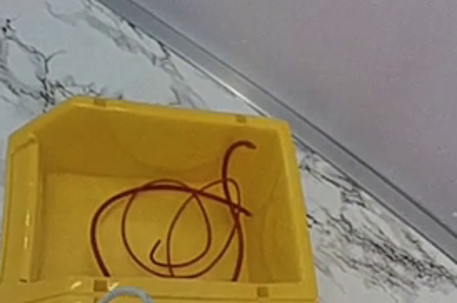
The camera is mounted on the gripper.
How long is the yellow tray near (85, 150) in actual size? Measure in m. Roughly 0.179 m at its longest.
